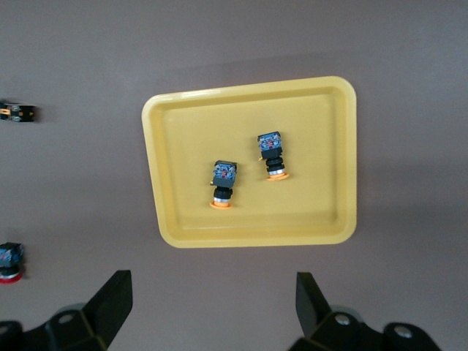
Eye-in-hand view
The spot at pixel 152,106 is 23 mm above the table.
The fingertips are 330 mm off the table.
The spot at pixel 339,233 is 18 mm above the table.
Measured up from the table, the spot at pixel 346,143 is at 23 mm.
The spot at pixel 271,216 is 0 mm above the table.
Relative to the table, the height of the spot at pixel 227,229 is 0 mm.
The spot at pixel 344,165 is 18 mm above the table.
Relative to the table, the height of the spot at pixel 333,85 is 26 mm.
